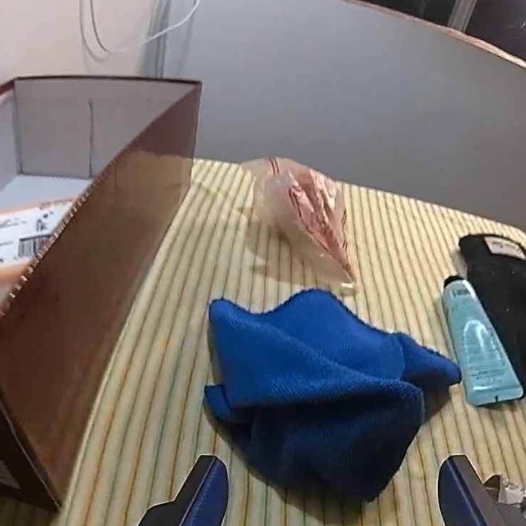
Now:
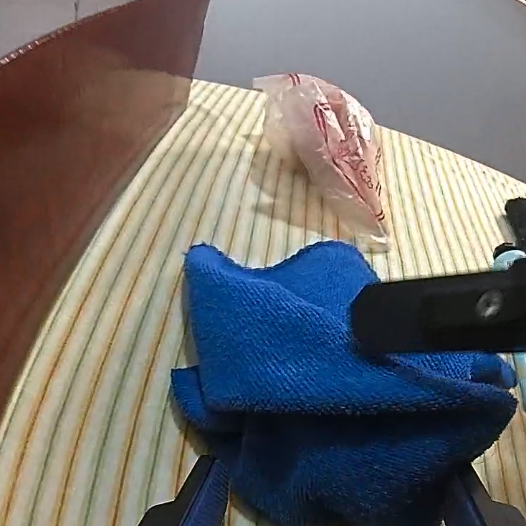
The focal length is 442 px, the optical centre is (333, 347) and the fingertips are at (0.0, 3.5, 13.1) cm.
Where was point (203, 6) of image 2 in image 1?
[196, 104]
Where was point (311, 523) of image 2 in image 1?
[302, 480]
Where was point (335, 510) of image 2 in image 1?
[318, 470]
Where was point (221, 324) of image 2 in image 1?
[236, 353]
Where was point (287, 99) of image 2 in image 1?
[267, 185]
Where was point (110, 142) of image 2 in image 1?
[138, 227]
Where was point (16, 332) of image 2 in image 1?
[87, 370]
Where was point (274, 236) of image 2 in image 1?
[268, 290]
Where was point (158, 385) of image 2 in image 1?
[195, 396]
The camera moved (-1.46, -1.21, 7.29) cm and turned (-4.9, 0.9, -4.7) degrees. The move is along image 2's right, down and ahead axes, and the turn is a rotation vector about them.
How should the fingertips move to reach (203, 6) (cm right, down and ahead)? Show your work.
Match in image 1: (196, 104)
Lens distortion: too large to triangulate
Depth ~ 20.2 cm
Right of the camera ~ -8.0 cm
Down from the camera ~ -21.0 cm
Offset = (right, down, depth) - fingertips = (-8.0, -21.0, 20.2) - (0.0, 3.5, 13.1) = (-8.0, -24.5, 7.1) cm
Is that point where the fingertips would close? no
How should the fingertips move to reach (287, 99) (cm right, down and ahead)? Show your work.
Match in image 1: (267, 185)
Lens distortion: too large to triangulate
Depth ~ 18.3 cm
Right of the camera ~ -2.2 cm
Down from the camera ~ -11.7 cm
Offset = (right, down, depth) - fingertips = (-2.2, -11.7, 18.3) - (0.0, 3.5, 13.1) = (-2.2, -15.2, 5.2) cm
Is that point where the fingertips would close? no
